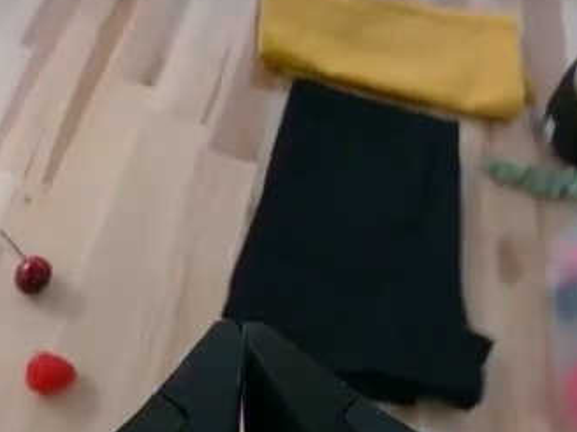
Which has more distance from the camera: the spot at pixel (266, 39) or the spot at pixel (343, 253)? -> the spot at pixel (266, 39)
Estimate depth: the spot at pixel (175, 339). (Unit: centimeters) Round it. Say it as you would aloud. -> thirty-four centimetres
which of the spot at pixel (442, 339) and the spot at pixel (570, 9) does the camera see from farther away -> the spot at pixel (570, 9)
distance camera the spot at pixel (277, 171)
(Unit: centimeters) Round it. Say it as you would aloud. -> forty-two centimetres
What depth does the camera see the spot at pixel (533, 388) at (centimeters)? Round it. Say it as you would aloud. -> thirty-nine centimetres
How much is the distance from the spot at pixel (266, 39) to the spot at pixel (175, 339) (centimeters)? Round it. Say it as you would aloud. -> twenty-seven centimetres
